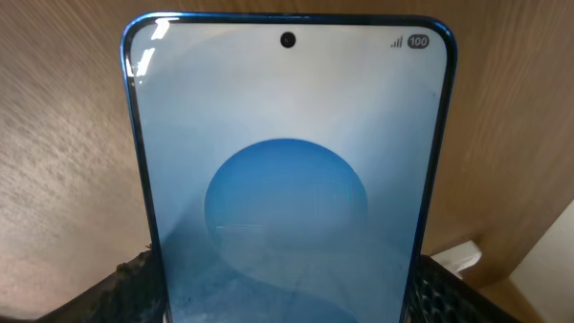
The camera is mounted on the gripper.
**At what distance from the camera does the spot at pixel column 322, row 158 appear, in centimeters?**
8.0 cm.

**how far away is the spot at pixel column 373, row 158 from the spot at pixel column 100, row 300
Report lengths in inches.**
2.7 in.

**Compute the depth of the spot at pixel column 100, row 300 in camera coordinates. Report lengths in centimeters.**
6.2 cm.

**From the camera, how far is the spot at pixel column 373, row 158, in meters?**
0.079 m.

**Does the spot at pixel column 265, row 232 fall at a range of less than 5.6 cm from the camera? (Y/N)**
N.

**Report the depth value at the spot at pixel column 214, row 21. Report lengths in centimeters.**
7.0 cm.

